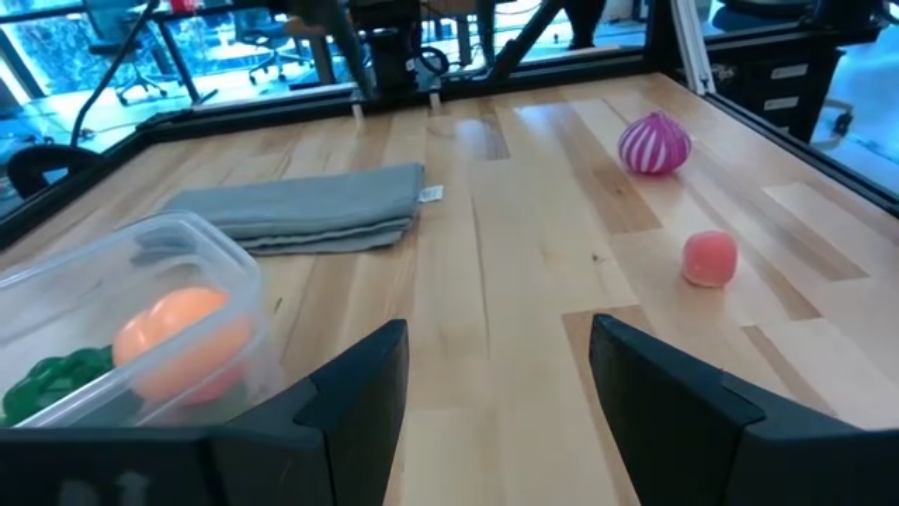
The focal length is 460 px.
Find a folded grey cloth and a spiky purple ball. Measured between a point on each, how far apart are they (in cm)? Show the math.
Folded grey cloth: pixel (304, 211), depth ≈ 38.8 cm
Spiky purple ball: pixel (656, 144), depth ≈ 36.3 cm
Offset across the image ≈ 29.5 cm
Depth offset = 38.8 - 36.3 = 2.5 cm
Total distance = sqrt(offset across the image^2 + depth offset^2) = sqrt(29.5^2 + 2.5^2) = 29.6 cm
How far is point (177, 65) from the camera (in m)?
3.304
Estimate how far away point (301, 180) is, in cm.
45.1
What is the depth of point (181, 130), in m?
0.656
